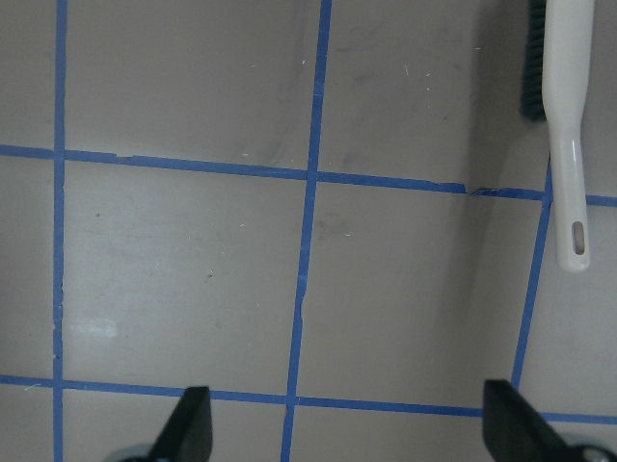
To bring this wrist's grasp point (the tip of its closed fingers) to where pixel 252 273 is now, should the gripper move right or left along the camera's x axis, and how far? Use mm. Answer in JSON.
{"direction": "left", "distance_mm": 70}

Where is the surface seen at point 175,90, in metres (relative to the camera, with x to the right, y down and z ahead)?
(-0.126, -0.134, 0.420)

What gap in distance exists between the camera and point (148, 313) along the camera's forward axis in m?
0.456

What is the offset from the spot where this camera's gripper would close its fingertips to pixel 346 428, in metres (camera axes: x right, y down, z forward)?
(0.028, 0.155, 0.324)

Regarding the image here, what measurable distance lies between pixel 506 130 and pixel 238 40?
10.62 inches

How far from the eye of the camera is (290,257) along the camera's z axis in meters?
0.450

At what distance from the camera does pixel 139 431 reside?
1.571ft

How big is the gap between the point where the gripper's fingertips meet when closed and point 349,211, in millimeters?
296

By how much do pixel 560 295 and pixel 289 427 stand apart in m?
0.318

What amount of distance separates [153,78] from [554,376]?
51.1cm

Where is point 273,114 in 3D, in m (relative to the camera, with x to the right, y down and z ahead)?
(-0.035, -0.113, 0.426)

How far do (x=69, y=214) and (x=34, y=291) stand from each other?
0.292 feet

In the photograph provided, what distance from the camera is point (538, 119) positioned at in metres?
0.433

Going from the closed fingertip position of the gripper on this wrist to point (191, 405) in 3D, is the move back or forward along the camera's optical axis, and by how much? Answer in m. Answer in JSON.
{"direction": "back", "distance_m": 0.029}

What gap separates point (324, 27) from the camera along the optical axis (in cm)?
41.4

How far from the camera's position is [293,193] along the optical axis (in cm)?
44.0

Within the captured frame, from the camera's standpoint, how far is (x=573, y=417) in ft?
1.601

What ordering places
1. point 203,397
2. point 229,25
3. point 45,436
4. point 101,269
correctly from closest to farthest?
1. point 203,397
2. point 229,25
3. point 101,269
4. point 45,436

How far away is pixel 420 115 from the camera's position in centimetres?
43.0

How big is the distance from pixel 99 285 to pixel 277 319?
0.182m

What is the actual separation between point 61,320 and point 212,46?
313 mm

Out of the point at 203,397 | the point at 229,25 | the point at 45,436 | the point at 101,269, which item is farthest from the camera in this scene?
the point at 45,436

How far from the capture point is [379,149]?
0.435 metres

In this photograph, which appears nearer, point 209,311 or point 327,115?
point 327,115

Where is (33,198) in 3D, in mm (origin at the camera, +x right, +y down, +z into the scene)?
(-269, -33, 434)

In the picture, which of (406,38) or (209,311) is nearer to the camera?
(406,38)

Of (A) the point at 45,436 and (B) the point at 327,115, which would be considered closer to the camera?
(B) the point at 327,115
